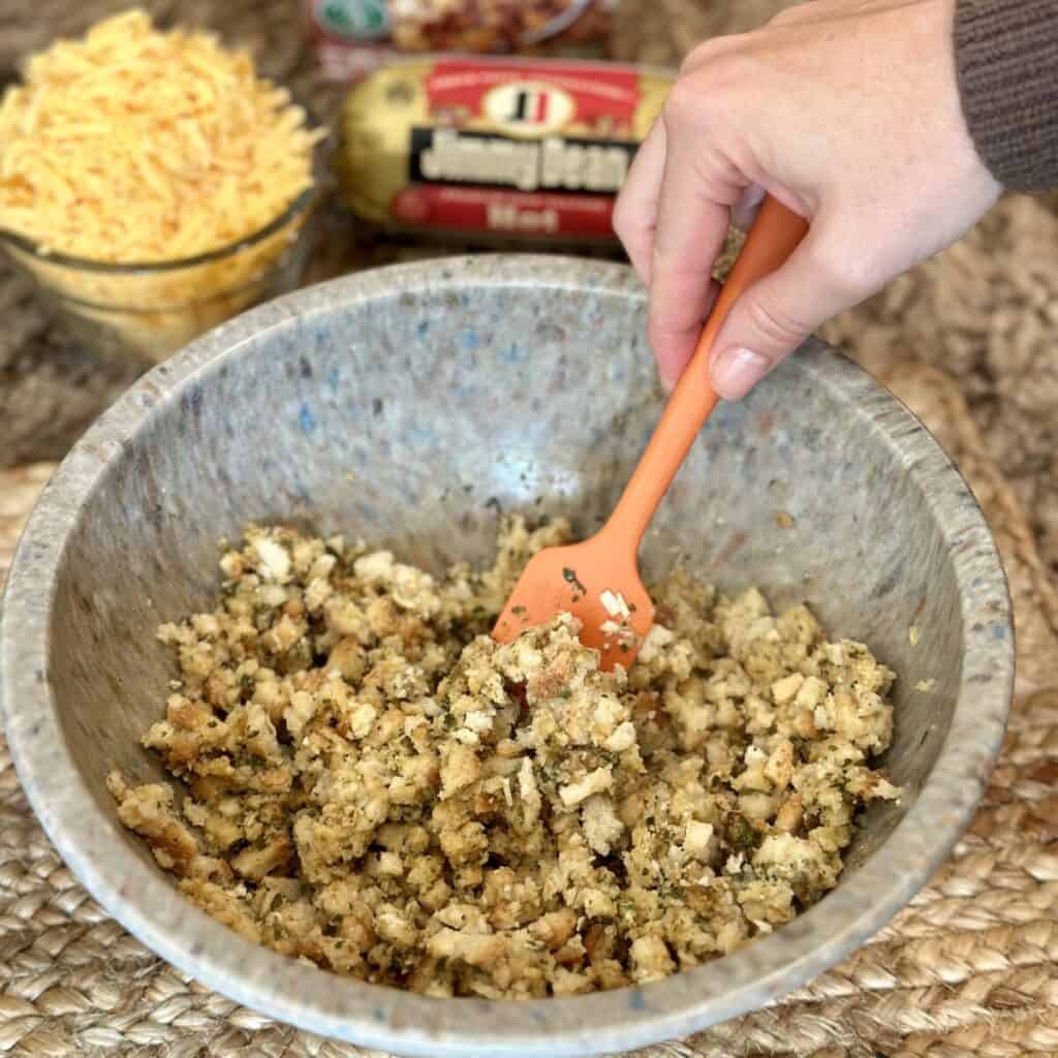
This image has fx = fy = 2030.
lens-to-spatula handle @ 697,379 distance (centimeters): 59.3
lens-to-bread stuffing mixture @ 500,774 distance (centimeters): 56.7
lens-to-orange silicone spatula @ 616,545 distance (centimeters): 61.0
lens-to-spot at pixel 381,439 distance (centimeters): 64.8
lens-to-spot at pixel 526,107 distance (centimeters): 78.7
